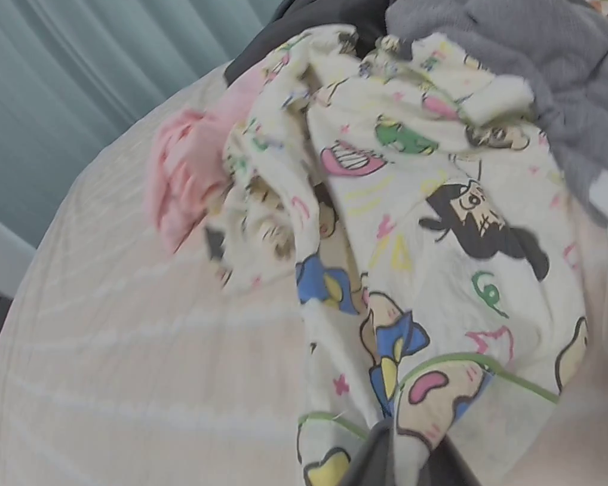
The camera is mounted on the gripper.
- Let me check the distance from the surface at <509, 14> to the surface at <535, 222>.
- 0.186 meters
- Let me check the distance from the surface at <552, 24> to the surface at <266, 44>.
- 0.285 meters
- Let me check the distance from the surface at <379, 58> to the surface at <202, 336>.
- 0.268 meters
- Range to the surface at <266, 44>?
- 0.322 meters
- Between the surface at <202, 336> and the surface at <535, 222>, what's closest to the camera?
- the surface at <535, 222>
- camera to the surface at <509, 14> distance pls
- 0.170 meters
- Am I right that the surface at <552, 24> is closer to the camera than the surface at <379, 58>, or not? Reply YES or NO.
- YES
